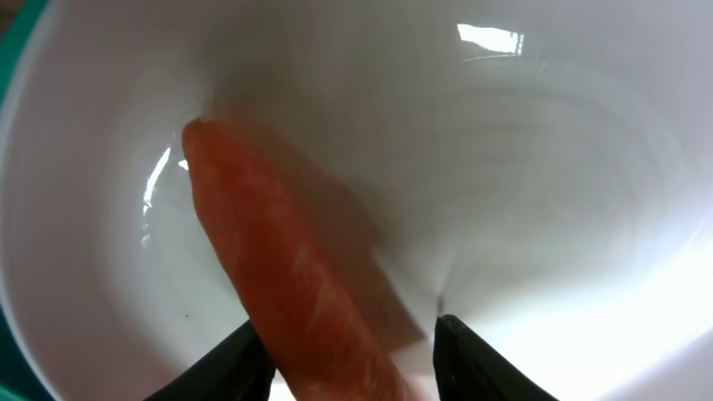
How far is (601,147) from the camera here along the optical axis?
86 millimetres

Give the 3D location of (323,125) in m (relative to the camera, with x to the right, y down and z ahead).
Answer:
(-0.007, -0.015, 0.073)

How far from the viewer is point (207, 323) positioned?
9.4 centimetres

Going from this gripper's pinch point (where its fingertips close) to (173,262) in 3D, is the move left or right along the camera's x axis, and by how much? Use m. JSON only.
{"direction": "left", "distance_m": 0.042}

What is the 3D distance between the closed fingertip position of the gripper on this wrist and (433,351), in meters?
0.024

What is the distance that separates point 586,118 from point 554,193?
0.063ft

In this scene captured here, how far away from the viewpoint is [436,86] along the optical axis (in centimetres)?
7.1

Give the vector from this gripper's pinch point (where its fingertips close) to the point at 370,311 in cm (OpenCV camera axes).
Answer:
(0.4, -0.5, 0.0)

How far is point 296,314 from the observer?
0.239 ft

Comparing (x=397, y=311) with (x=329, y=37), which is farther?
(x=397, y=311)

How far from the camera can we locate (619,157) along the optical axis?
8.8 centimetres

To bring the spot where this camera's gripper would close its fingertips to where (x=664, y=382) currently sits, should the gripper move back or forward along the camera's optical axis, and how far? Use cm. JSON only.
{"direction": "forward", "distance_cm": 3.6}

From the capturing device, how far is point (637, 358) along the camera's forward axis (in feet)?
0.417

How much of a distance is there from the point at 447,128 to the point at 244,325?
0.063 m

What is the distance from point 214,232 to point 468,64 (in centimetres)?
6.0

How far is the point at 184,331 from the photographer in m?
0.093

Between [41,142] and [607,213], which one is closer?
[41,142]

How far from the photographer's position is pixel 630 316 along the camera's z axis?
0.116 metres

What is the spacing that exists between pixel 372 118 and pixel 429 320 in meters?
0.060

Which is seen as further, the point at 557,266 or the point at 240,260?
the point at 557,266

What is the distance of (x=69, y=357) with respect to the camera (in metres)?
0.082

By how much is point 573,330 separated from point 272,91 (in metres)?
0.116

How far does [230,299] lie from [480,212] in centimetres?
6.6

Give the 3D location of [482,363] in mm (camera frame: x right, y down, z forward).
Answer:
(23, 30, 67)

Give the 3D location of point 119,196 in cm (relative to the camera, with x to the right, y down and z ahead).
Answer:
(-5.0, -0.1, 7.6)
